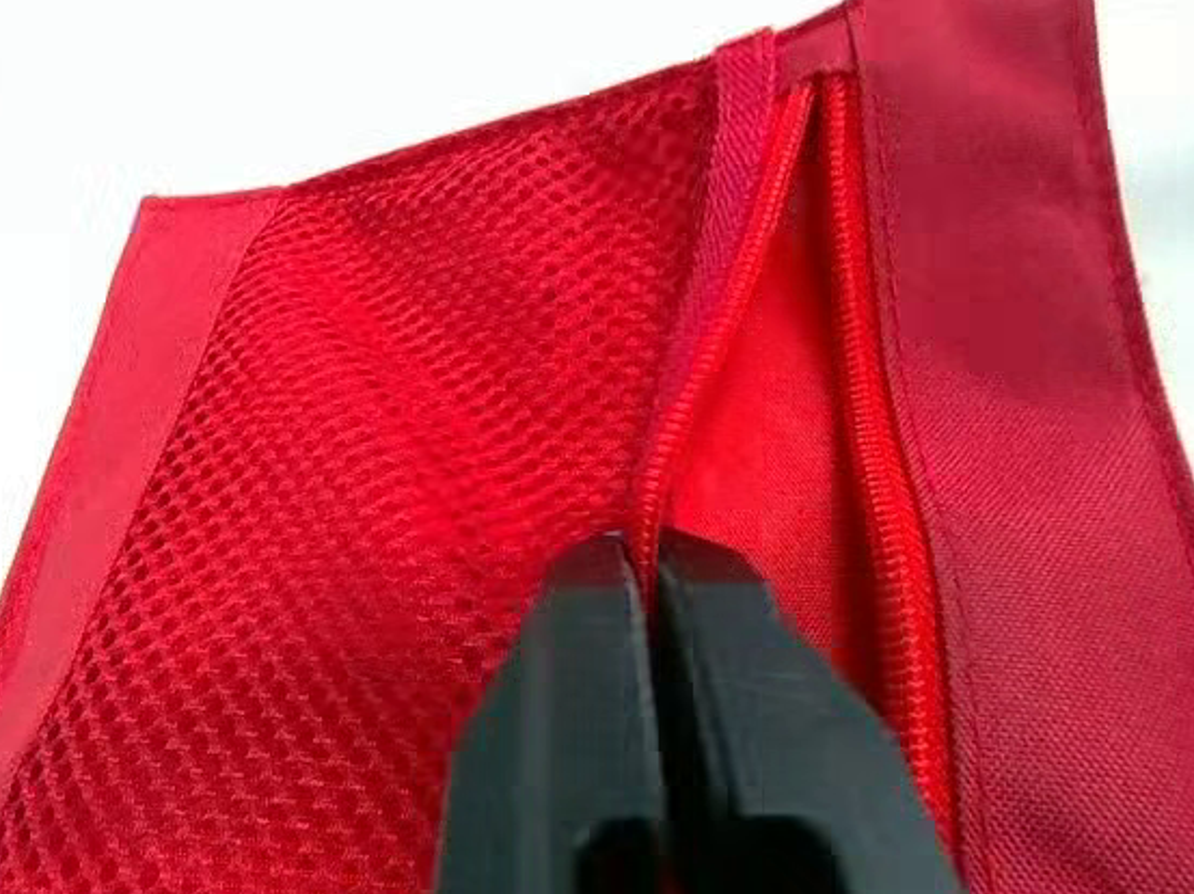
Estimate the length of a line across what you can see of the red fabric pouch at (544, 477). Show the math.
Actual span ≈ 18.1 cm
Edges: (46, 477), (1188, 477)
Apparent span = 1188 − 46 = 1142 px
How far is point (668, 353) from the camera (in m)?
0.113
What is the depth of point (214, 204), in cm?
17.7
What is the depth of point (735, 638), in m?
0.069
